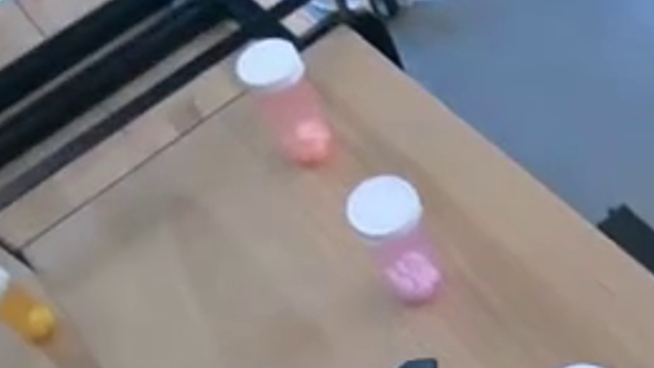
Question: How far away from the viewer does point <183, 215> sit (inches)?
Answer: roughly 16.2 inches

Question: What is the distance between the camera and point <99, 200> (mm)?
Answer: roughly 432 millimetres

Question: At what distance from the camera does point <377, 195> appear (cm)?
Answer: roughly 30.7 centimetres

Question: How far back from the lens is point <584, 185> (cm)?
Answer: roughly 148.6 centimetres

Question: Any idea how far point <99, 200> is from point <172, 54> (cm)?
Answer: roughly 30.4 centimetres

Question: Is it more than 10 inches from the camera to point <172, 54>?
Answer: yes

